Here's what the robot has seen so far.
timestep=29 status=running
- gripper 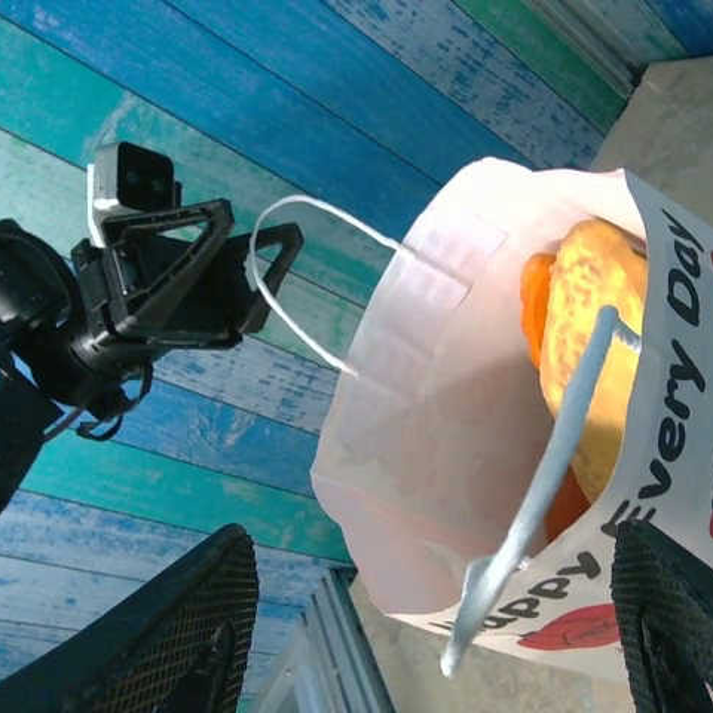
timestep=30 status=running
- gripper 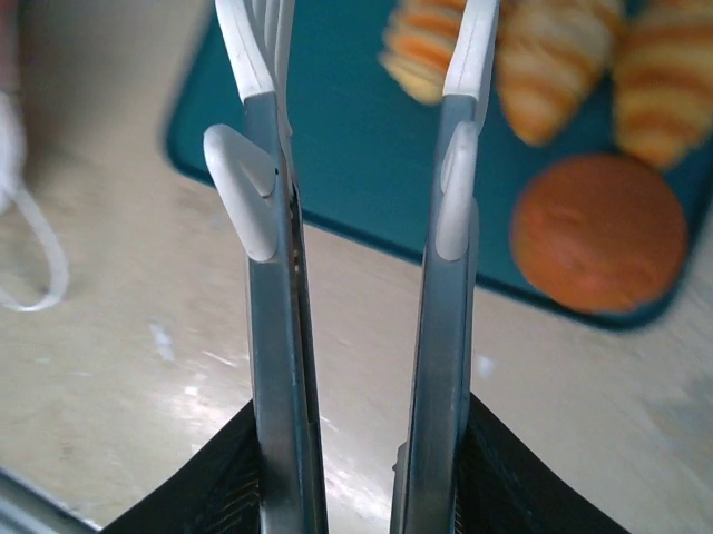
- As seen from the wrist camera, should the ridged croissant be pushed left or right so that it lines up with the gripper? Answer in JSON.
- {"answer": "left"}
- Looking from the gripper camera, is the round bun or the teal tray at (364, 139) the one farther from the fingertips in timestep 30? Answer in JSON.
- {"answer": "teal tray"}
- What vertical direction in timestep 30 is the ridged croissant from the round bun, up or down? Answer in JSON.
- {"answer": "up"}
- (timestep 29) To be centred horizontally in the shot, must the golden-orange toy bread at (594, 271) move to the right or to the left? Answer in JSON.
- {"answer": "left"}
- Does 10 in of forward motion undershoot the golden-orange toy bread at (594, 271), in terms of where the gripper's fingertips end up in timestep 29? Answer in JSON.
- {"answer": false}
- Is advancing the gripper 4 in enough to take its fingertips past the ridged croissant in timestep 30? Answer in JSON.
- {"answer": false}
